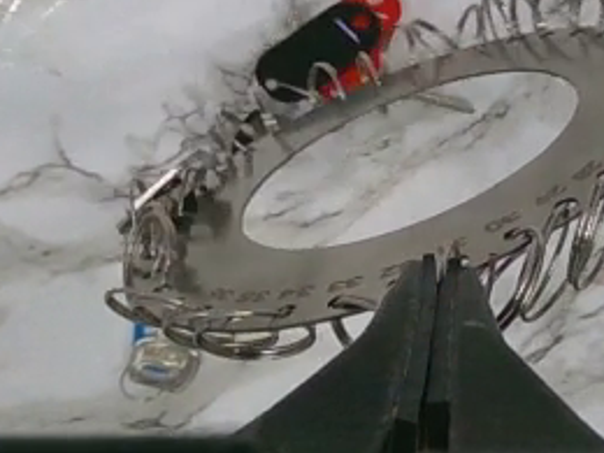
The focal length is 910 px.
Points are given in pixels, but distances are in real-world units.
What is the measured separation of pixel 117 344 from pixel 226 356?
0.054 m

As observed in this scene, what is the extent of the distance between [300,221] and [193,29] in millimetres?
81

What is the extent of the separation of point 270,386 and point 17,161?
12.8cm

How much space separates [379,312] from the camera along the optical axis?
12.0 cm

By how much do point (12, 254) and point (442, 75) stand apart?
0.173 meters

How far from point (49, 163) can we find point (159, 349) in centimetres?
8.2

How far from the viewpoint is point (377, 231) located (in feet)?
1.167

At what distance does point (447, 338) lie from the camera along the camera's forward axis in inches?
4.30

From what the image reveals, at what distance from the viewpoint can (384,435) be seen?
81mm

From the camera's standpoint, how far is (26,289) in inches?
14.52

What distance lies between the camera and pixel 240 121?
0.341 m

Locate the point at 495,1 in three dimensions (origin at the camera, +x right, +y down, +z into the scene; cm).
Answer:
(7.1, -8.3, 32.5)

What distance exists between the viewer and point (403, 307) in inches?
4.78

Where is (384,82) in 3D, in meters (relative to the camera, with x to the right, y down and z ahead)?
(0.031, -0.053, 0.335)

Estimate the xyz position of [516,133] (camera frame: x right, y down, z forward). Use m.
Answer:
(0.082, -0.035, 0.340)

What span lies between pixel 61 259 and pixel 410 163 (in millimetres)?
135

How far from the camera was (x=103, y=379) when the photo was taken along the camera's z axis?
14.97 inches

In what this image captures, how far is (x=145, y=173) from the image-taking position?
0.352 metres
